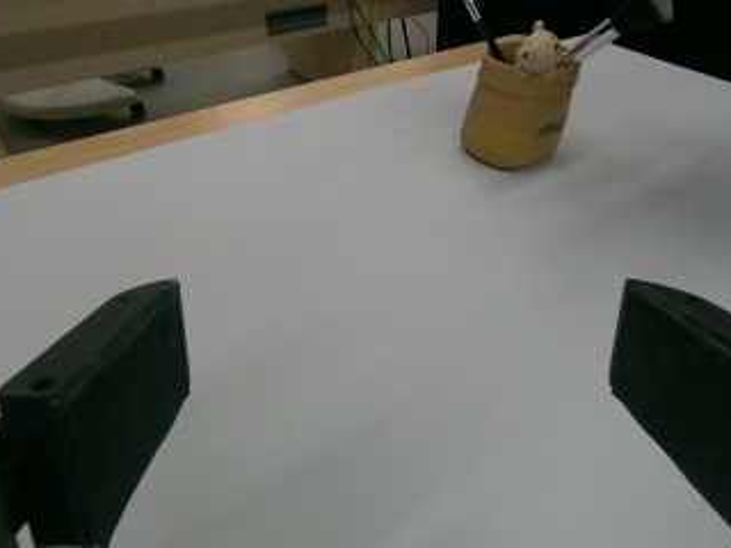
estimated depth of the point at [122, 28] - 1.29m
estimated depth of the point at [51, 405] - 0.06m
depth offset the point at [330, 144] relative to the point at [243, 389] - 0.19m
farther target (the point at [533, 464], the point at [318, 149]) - the point at [318, 149]
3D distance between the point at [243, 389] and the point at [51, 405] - 0.19m
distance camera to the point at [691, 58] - 0.86m
